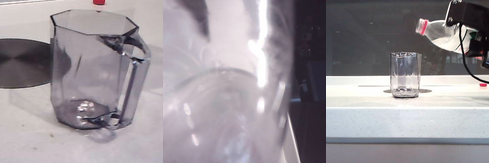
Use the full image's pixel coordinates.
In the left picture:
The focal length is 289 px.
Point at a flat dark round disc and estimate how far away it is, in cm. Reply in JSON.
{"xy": [2, 61], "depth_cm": 41.0}
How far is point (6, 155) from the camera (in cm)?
25.1
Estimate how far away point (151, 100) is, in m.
0.352
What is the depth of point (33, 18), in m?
0.602
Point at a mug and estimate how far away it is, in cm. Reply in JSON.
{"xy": [98, 68], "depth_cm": 25.1}
